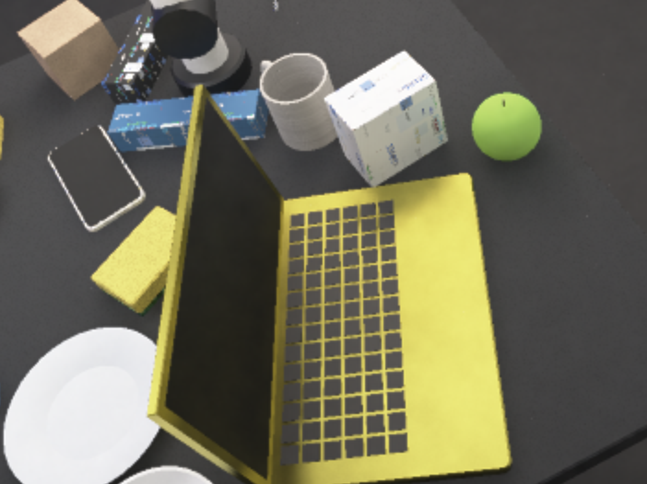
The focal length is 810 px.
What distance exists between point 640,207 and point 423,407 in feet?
3.361

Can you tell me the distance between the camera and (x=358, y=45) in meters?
1.003

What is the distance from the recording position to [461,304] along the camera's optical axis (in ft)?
2.488

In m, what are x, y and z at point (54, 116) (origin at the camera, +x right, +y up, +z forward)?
(-0.347, 0.163, 1.068)

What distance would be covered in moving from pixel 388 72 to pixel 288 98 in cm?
16.2

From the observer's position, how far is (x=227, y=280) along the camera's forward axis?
0.707m

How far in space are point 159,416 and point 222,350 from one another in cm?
11.3

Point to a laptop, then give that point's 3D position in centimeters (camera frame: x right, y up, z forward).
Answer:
(325, 328), at (0.3, -8.1, 78.1)

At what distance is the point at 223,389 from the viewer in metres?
0.664

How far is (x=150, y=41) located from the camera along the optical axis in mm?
1046

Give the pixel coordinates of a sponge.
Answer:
(141, 264)

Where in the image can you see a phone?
(96, 179)

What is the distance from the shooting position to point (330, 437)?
72.2 centimetres

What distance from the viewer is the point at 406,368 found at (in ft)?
2.423

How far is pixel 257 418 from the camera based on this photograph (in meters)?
0.712

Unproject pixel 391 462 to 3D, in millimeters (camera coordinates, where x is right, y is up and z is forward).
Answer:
(58, -184, 697)

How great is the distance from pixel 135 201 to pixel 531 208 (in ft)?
1.455
